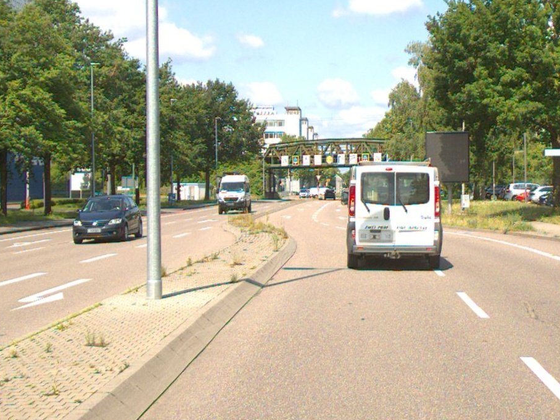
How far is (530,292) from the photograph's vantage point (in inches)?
596

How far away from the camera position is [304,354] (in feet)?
30.8

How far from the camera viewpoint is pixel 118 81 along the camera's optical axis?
77.0 m

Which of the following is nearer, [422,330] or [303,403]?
[303,403]

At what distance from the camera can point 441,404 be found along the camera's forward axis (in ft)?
23.4

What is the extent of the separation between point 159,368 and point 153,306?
3919 millimetres

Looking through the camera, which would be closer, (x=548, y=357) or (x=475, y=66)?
(x=548, y=357)

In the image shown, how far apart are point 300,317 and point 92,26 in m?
66.1

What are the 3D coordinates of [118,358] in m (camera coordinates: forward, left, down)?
(8.28, 1.30, 1.14)

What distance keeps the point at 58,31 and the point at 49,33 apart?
667cm

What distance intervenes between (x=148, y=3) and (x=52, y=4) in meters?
63.2

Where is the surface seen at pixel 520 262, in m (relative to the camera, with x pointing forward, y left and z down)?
(21.60, -5.30, 1.11)

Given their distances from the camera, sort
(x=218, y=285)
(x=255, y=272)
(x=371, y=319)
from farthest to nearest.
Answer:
(x=255, y=272), (x=218, y=285), (x=371, y=319)

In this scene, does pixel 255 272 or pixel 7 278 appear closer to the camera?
pixel 255 272

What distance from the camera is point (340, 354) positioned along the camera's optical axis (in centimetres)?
945

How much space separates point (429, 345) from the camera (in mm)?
9975

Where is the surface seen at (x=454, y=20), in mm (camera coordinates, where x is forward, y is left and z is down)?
(48042, -8518, -8846)

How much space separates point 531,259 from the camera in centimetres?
2269

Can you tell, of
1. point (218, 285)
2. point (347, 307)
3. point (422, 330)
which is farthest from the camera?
point (218, 285)

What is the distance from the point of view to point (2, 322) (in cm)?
1262

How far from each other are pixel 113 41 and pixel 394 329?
67.6m

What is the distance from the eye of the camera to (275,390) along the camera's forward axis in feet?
25.5

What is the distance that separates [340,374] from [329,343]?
5.46ft
